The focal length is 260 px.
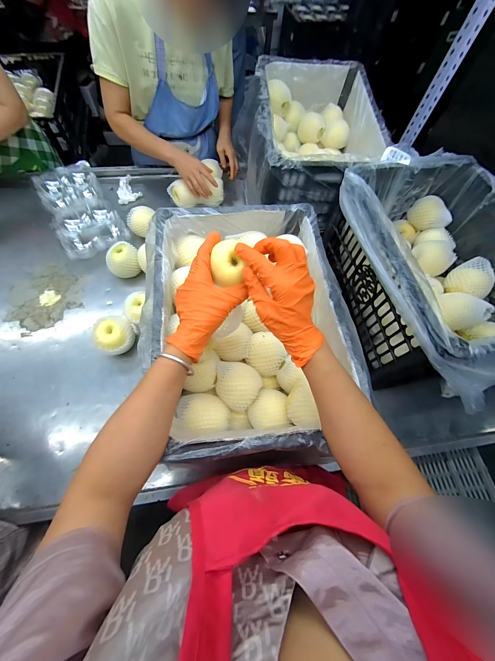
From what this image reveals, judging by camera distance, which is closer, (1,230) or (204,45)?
(204,45)

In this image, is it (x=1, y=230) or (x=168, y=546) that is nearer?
(x=168, y=546)

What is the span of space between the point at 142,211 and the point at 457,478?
1240 mm

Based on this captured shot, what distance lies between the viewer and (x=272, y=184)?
688mm

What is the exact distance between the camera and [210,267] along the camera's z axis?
0.381 m

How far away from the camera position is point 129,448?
313 millimetres

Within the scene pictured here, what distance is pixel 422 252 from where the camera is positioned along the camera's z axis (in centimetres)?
65.4

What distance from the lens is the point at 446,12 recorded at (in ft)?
4.427

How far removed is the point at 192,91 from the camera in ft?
2.474

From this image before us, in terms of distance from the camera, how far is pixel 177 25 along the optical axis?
2.075ft

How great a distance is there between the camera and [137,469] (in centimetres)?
31.8

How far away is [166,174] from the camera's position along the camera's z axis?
926 mm

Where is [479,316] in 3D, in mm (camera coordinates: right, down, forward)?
(492, -32, 560)

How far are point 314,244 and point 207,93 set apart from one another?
0.666m

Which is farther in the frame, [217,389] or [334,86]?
[334,86]

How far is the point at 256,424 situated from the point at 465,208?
718 mm

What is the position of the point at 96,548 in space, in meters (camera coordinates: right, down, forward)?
(-0.133, 0.190, 0.228)

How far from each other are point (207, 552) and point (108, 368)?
56.1 centimetres

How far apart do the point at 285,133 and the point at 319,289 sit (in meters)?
0.683

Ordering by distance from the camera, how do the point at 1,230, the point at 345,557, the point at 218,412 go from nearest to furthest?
the point at 345,557, the point at 218,412, the point at 1,230

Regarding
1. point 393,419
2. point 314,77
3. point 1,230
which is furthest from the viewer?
point 1,230

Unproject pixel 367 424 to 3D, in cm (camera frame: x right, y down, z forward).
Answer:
(15.2, 11.8, 33.5)

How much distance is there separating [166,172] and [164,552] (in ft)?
3.506
